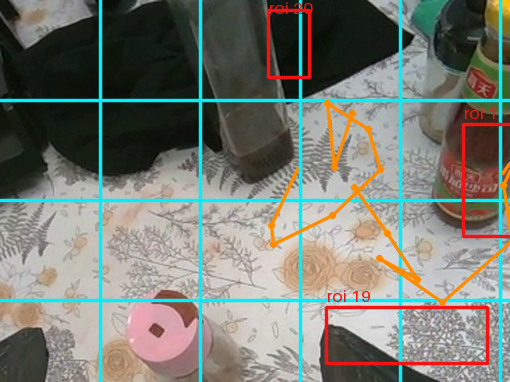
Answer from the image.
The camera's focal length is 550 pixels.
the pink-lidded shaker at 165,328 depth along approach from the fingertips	4 inches.
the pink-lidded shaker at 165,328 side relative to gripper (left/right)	Left.
